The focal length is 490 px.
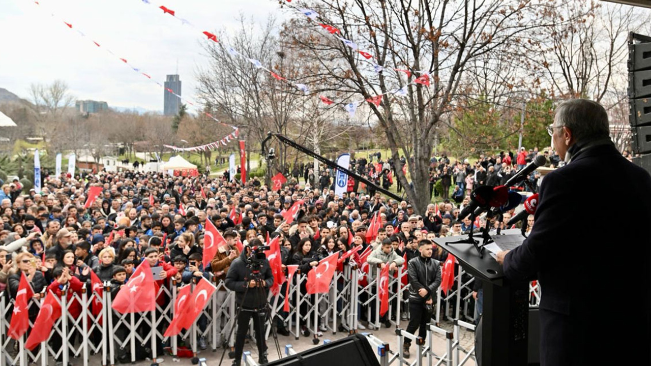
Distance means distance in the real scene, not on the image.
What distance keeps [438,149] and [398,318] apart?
50.7m

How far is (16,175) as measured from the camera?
3625cm

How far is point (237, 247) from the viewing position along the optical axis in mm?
9594

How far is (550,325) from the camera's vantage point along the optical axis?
260 cm

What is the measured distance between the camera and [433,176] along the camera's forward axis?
32.2 metres

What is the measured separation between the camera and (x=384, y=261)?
981 centimetres

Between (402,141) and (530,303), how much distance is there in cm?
1168

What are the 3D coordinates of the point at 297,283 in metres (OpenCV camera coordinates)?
(-0.52, 1.90, 9.23)

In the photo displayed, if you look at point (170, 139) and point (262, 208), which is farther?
point (170, 139)

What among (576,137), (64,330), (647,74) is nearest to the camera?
(576,137)

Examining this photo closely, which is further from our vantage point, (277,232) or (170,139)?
(170,139)

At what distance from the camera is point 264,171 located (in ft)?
155

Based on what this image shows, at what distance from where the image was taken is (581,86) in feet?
96.1

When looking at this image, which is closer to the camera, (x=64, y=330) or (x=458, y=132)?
(x=64, y=330)

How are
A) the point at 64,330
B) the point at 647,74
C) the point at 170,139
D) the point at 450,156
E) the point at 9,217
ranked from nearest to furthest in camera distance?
1. the point at 647,74
2. the point at 64,330
3. the point at 9,217
4. the point at 450,156
5. the point at 170,139

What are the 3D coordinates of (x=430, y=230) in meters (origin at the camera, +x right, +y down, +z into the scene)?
(3.14, 1.42, 14.62)

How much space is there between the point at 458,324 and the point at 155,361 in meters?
4.95

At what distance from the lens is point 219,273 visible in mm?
8781

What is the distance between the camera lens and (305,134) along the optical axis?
35406 millimetres

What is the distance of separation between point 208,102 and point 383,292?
3118 cm

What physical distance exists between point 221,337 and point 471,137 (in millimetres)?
16854

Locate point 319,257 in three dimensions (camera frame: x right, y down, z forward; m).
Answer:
(-0.13, 1.48, 9.67)

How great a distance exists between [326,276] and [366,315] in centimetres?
175
